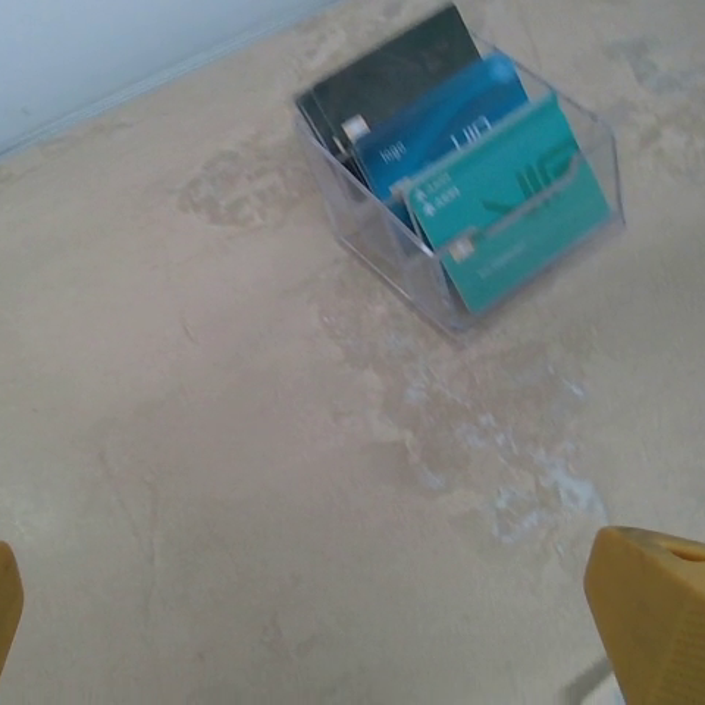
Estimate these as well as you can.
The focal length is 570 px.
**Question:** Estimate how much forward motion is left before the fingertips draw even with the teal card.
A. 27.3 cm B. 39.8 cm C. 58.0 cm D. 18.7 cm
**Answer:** D.

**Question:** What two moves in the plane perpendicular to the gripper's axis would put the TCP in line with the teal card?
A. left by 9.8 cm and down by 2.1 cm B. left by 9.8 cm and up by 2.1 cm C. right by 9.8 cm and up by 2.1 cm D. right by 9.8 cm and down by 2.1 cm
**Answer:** C.

